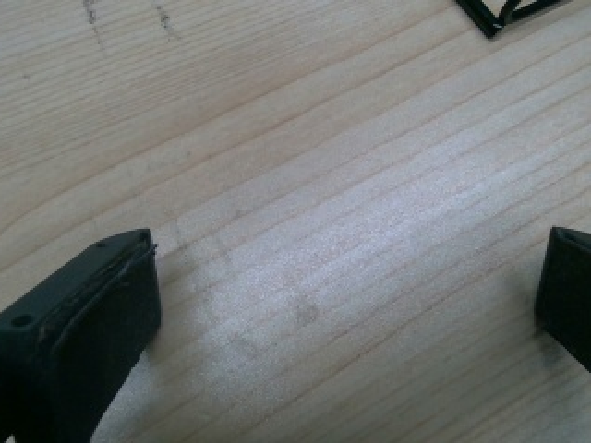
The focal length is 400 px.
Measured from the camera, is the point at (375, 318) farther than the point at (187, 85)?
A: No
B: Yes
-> A
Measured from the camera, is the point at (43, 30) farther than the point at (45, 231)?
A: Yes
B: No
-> A
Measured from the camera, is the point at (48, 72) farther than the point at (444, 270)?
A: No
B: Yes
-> B
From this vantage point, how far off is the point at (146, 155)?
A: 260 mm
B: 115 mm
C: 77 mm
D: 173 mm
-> B
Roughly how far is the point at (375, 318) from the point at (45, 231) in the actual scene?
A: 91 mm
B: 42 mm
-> A
